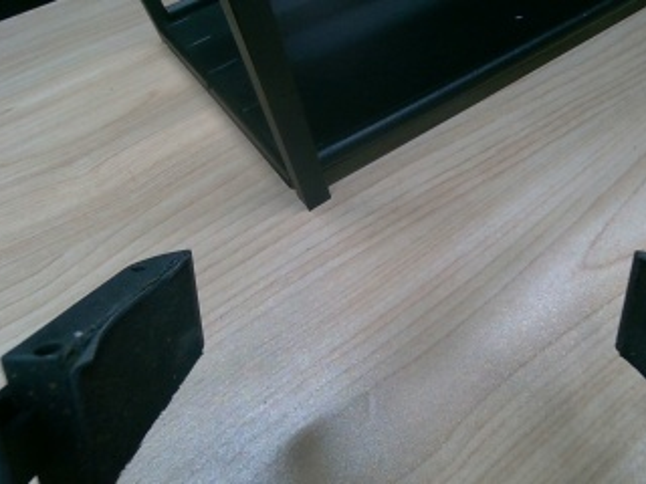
(1) How do the spot at pixel 602,422 and the spot at pixel 580,236 compare, which is closer to the camera? Reply in plain English.
Solution: Pretty sure it's the spot at pixel 602,422.
(2) I want to know how far the spot at pixel 267,261 is from the spot at pixel 437,440. Reply in plain English.
Solution: About 10.7 centimeters, straight-line.
(3) Camera distance of the spot at pixel 602,150? Reply in plain English.
Solution: Its depth is about 20.0 centimeters.
(4) How far back from the lens is the spot at pixel 267,261? Reply in plain English.
Solution: It's about 20.7 centimeters away.
(5) So how far away from us is the spot at pixel 437,440 in this picture? Reply in plain English.
Solution: 14.5 centimeters from the camera.
(6) what is distance of the spot at pixel 283,450 to the camera
Reply in plain English.
Solution: Roughly 15.5 centimeters from the viewpoint.
(7) depth of the spot at pixel 515,301
Reply in plain English.
Solution: I'd say 16.6 centimeters.
